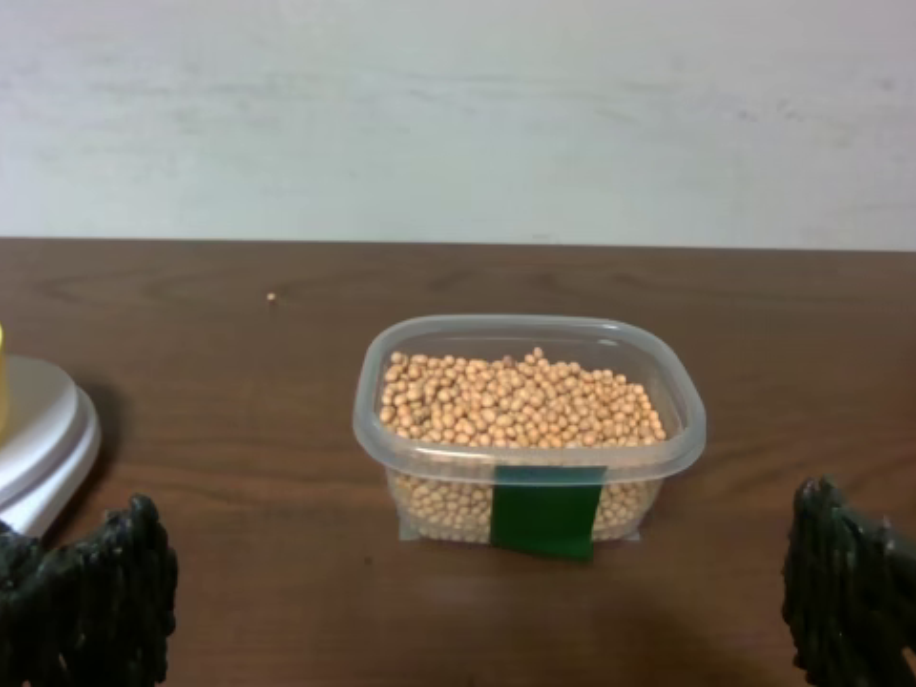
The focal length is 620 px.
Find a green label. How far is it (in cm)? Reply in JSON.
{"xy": [541, 514], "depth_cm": 27.2}
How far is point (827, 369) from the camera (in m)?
0.440
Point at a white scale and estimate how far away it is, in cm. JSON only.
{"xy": [20, 483], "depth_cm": 28.0}
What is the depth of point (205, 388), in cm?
40.4
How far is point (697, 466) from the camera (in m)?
0.352
